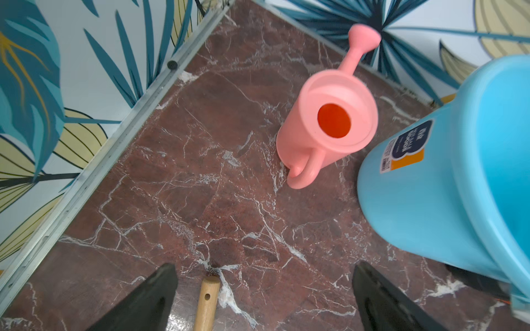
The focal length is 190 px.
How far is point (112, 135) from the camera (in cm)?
31.9
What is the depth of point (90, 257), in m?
0.238
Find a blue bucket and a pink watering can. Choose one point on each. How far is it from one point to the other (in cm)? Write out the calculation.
Blue bucket: pixel (444, 178), depth ≈ 16.1 cm
Pink watering can: pixel (306, 141), depth ≈ 20.8 cm
Offset across the image ≈ 11.5 cm
Depth offset = 20.8 - 16.1 = 4.7 cm
Straight-line distance = sqrt(offset across the image^2 + depth offset^2) = sqrt(11.5^2 + 4.7^2) = 12.4 cm
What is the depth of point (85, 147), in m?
0.285
